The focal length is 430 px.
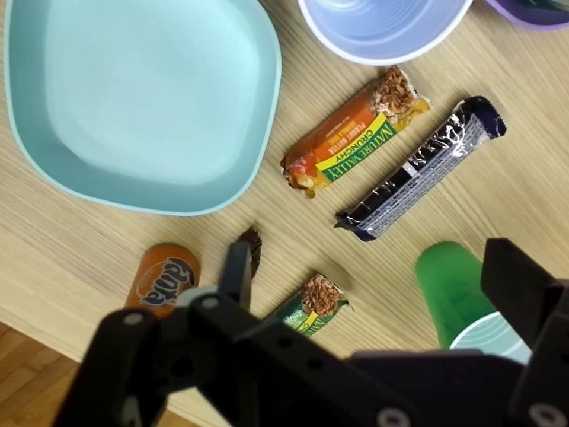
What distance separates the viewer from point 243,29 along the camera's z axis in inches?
12.67

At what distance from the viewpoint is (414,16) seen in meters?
0.267

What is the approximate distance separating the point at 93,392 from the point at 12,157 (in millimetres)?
338

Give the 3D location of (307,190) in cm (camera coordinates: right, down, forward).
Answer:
(2.0, -2.0, 36.9)

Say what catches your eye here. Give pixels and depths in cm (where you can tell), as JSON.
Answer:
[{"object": "green-wrapped bar", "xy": [311, 305], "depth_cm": 42.4}, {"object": "orange Fanta can", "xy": [163, 282], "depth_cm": 35.9}, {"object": "dark-wrapped bar", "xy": [424, 172], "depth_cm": 36.7}, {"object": "green cup", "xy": [445, 279], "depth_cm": 38.8}, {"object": "brown bar", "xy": [254, 249]}, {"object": "orange Nature Valley bar", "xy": [349, 140], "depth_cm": 34.2}]

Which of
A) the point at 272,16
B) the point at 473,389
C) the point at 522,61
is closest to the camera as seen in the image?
the point at 473,389

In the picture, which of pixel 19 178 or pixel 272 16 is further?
pixel 19 178

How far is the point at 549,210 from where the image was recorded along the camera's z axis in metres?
0.416

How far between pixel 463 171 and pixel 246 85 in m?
0.206

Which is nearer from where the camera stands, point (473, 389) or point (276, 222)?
point (473, 389)

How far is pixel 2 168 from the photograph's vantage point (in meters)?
0.361

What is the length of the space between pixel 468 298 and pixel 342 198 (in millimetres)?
135

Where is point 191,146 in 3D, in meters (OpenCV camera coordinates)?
(-0.078, -0.055, 0.361)

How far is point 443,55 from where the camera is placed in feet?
1.120

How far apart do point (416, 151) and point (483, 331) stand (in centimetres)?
17.1

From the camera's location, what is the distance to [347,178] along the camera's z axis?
0.386m

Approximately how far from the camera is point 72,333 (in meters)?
0.445

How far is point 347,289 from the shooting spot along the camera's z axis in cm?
44.5
